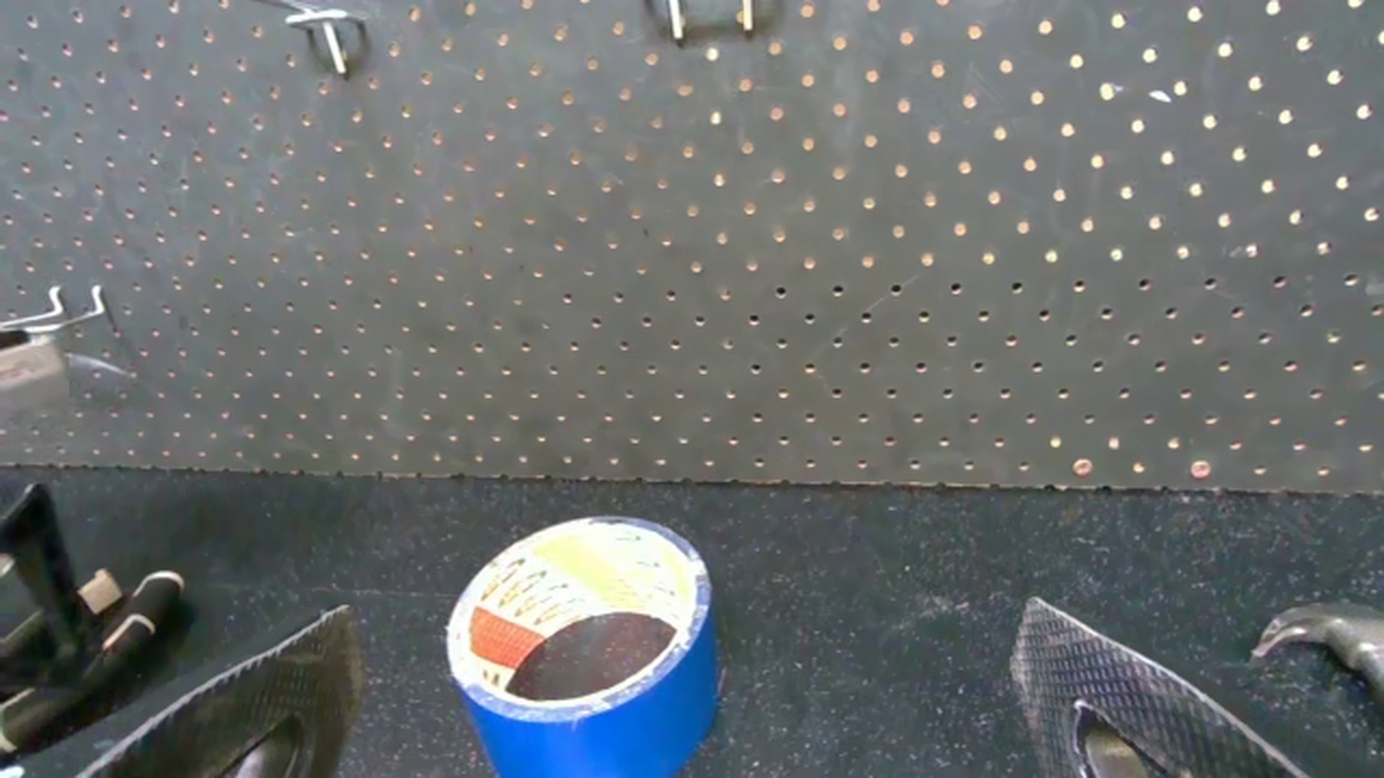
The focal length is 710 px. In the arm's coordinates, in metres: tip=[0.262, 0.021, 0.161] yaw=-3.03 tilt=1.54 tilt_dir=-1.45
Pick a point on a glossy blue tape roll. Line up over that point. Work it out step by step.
Glossy blue tape roll: pixel (595, 733)
Where the gripper would land: below the image
Gap right in the image ≈ -0.038 m
Gap up in the image ≈ 0.060 m
Image right, in the arm's axes = (cos(yaw), sin(yaw)) = (cos(-3.03), sin(-3.03)) = (-0.994, -0.111)
Image up, in the arm's axes = (-sin(yaw), cos(yaw)) = (0.111, -0.994)
Move = gap right · image right + gap up · image up = -0.038 · (-0.994, -0.111) + 0.060 · (0.111, -0.994) = (0.044, -0.055) m
New position = tip + move = (0.262, 0.021) + (0.044, -0.055) = (0.306, -0.034) m
Distance to move = √(0.044² + (-0.055)²) = 0.070 m
Lined up already (within 0.02 m)? 0.070 ≥ 0.02, so no
